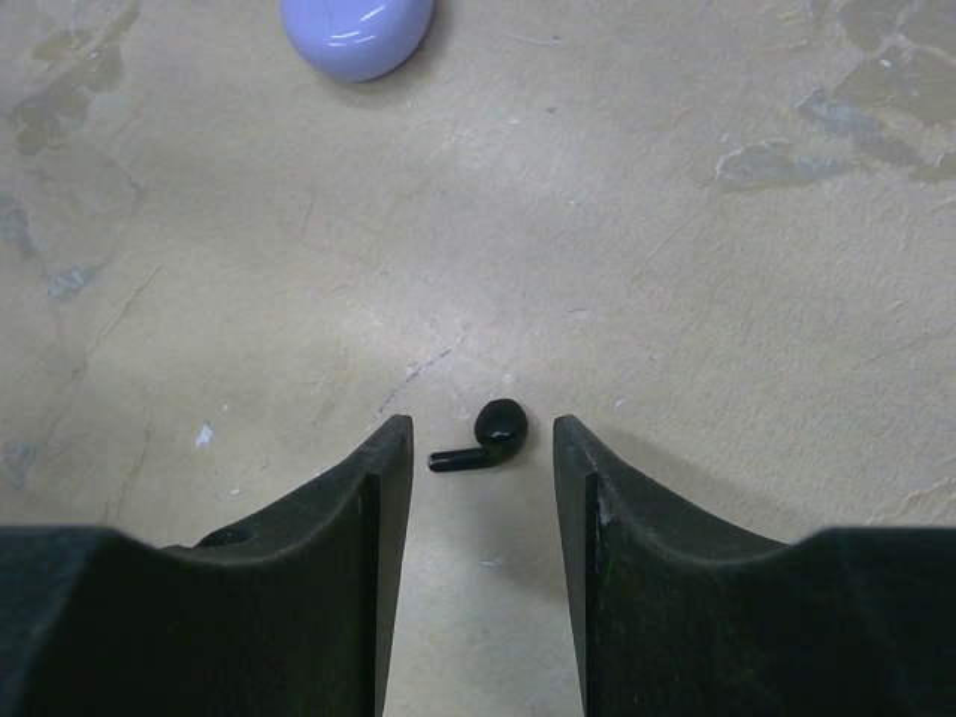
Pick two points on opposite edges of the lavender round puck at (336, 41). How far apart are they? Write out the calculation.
True size: about 4.1 cm
Opposite edges: (290, 41), (420, 41)
Apparent size = 420 - 290 = 130 px
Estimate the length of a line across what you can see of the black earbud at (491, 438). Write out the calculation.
True size: about 2.7 cm
Opposite edges: (457, 470), (523, 409)
Apparent size = sqrt((523 - 457)^2 + (470 - 409)^2) = 90 px
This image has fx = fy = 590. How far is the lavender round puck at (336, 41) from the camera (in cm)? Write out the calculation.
Depth = focal length * true size / apparent size = 590 * 4.1 / 130 = 18.6 cm
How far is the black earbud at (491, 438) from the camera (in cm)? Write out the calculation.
Depth = focal length * true size / apparent size = 590 * 2.7 / 90 = 17.7 cm
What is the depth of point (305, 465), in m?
0.190
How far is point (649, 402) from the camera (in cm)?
16.4
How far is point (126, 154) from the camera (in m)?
0.218
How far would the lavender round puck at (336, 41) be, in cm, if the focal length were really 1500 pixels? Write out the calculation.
Depth = focal length * true size / apparent size = 1500 * 4.1 / 130 = 47.3 cm
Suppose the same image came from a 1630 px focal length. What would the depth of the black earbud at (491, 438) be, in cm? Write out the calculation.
Depth = focal length * true size / apparent size = 1630 * 2.7 / 90 = 48.9 cm
